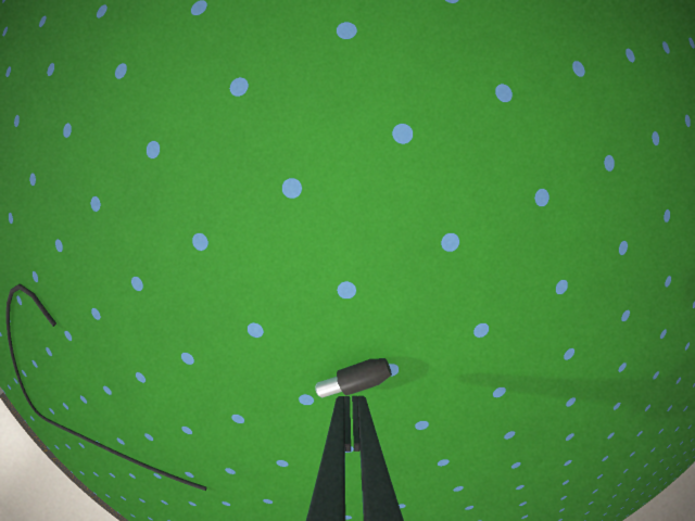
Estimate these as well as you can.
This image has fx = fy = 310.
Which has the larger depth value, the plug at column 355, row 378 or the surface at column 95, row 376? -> The surface at column 95, row 376
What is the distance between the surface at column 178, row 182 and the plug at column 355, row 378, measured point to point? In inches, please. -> 4.8 inches
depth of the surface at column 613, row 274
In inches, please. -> 5.2 inches
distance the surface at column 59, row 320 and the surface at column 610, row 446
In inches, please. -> 19.4 inches
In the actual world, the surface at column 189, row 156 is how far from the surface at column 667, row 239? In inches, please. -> 11.0 inches
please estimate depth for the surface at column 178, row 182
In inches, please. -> 4.8 inches
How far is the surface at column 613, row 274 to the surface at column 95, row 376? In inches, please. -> 13.8 inches
